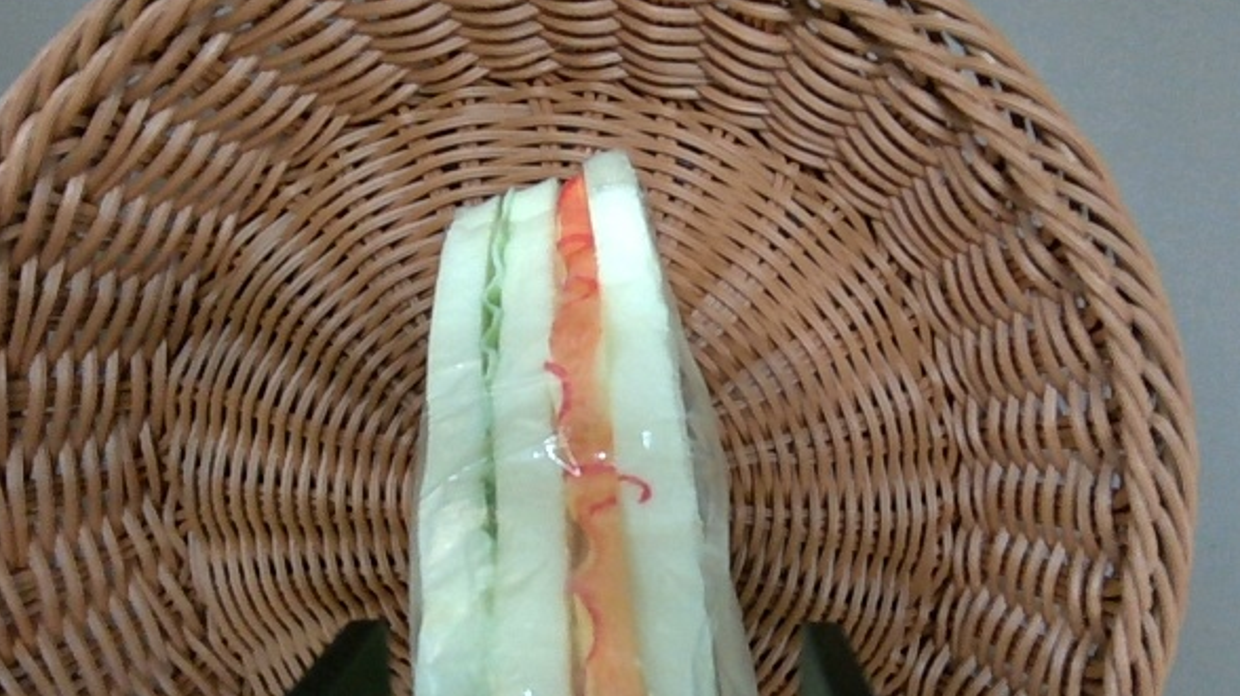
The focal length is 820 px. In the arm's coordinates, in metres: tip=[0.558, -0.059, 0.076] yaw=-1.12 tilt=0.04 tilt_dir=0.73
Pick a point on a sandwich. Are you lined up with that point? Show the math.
Sandwich: at (576, 543)
Spot straight below the gripper: (600, 646)
Gap right in the image ≈ -0.001 m
Gap up in the image ≈ 0.030 m
Image right, in the arm's axes = (cos(yaw), sin(yaw)) = (cos(-1.12), sin(-1.12)) = (0.436, -0.900)
Image up, in the arm's axes = (-sin(yaw), cos(yaw)) = (0.900, 0.436)
Move = gap right × image right + gap up × image up = -0.001 × (0.436, -0.900) + 0.030 × (0.900, 0.436) = (0.027, 0.014) m
Target = tip + move = (0.558, -0.059) + (0.027, 0.014) = (0.585, -0.045) m
Length of the move = √(0.027² + 0.014²) = 0.030 m
Lined up (within 0.02 m)? 0.030 ≥ 0.02, so no
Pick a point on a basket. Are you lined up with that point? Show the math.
Basket: at (931, 290)
Spot straight below the gripper: (600, 646)
Gap right in the image ≈ 0.082 m
Gap up in the image ≈ 0.069 m
Image right, in the arm's axes = (cos(yaw), sin(yaw)) = (cos(-1.12), sin(-1.12)) = (0.436, -0.900)
Image up, in the arm's axes = (-sin(yaw), cos(yaw)) = (0.900, 0.436)
Move = gap right × image right + gap up × image up = 0.082 × (0.436, -0.900) + 0.069 × (0.900, 0.436) = (0.098, -0.044) m
Target = tip + move = (0.558, -0.059) + (0.098, -0.044) = (0.656, -0.103) m
Length of the move = √(0.098² + (-0.044)²) = 0.107 m
Lined up (within 0.02 m)? 0.107 ≥ 0.02, so no
